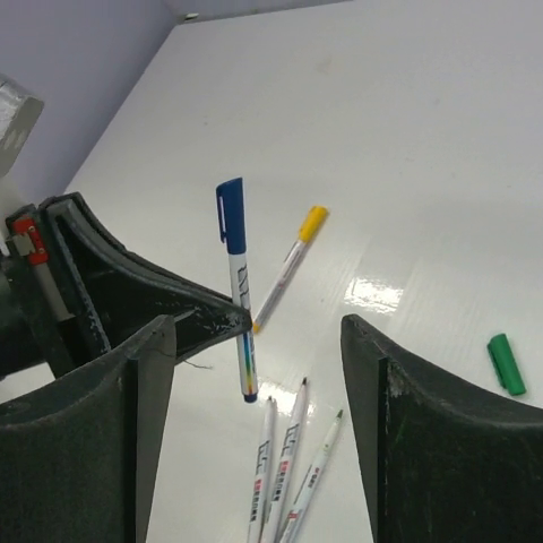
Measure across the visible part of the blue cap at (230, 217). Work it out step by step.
Real span ≈ 4.0 cm
Opposite edges: (228, 181), (233, 254)
Apparent span = √((233 - 228)² + (254 - 181)²) = 73 px
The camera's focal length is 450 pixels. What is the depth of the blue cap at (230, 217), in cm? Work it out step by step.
Depth = focal length · real span / apparent span = 450 · 4.0 / 73 = 24.7 cm
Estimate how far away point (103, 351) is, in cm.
21.7
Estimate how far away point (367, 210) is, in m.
0.421
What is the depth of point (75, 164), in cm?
75.8
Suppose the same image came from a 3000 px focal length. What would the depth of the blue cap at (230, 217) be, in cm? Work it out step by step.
Depth = focal length · real span / apparent span = 3000 · 4.0 / 73 = 164.4 cm
